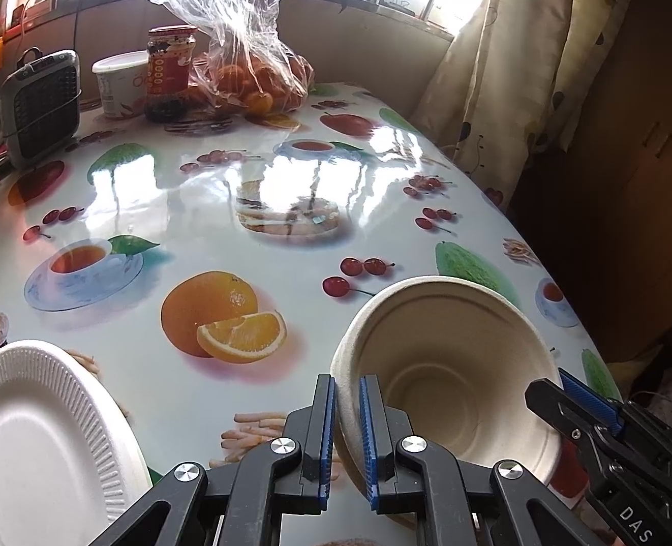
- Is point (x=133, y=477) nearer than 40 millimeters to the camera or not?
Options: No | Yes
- No
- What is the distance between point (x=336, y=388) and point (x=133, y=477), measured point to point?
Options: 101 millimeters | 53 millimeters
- 101 millimeters
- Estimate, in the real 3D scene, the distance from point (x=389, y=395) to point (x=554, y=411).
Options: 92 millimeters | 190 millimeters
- 92 millimeters
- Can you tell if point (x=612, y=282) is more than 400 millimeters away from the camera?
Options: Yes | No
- Yes
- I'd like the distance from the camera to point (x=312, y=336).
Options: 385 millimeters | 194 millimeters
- 194 millimeters
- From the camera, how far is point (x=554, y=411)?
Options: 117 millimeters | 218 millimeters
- 117 millimeters
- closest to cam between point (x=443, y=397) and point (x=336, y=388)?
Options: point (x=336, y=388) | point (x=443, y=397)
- point (x=336, y=388)
